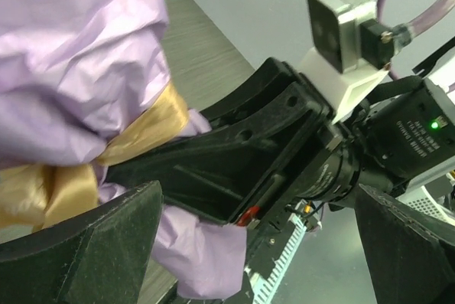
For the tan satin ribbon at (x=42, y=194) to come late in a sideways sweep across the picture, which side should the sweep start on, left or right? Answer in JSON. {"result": "right"}
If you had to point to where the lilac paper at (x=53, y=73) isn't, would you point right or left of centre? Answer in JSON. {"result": "right"}
